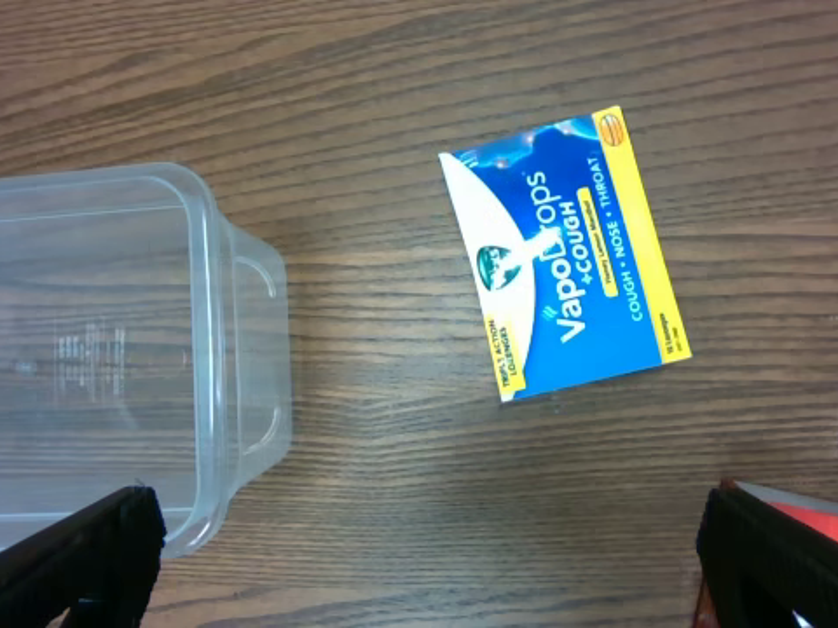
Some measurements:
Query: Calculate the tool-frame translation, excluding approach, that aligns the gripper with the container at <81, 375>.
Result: 18.3cm left and 8.4cm down
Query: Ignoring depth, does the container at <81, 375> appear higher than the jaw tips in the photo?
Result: yes
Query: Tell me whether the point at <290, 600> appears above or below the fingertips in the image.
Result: below
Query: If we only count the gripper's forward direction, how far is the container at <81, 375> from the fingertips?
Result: 18.5cm
